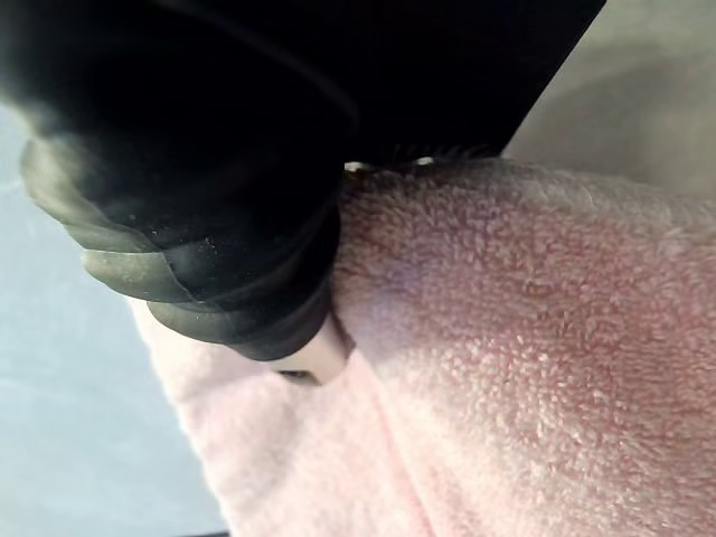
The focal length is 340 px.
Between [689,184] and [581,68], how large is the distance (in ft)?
0.263

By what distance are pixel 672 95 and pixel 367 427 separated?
0.672ft

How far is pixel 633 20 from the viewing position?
0.149 meters

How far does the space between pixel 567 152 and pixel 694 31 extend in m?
0.072

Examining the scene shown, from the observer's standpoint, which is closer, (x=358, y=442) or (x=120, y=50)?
(x=120, y=50)

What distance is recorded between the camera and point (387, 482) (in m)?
0.110

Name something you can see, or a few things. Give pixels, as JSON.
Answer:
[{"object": "towel", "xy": [503, 337]}]

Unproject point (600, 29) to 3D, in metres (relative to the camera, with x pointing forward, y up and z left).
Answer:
(0.152, 0.115, -0.115)

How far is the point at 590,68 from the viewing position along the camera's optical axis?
0.517 ft

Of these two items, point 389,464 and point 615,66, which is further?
point 615,66

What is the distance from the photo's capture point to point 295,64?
0.181 ft

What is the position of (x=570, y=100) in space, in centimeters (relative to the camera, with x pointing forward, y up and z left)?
(16.3, 8.7, -10.6)

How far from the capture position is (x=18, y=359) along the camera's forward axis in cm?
26.1

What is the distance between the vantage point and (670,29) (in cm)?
14.8

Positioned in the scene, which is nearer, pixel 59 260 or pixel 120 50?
pixel 120 50

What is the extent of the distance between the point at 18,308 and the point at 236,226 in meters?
0.294

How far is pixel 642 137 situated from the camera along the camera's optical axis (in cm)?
16.3

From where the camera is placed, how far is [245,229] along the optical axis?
0.067 m
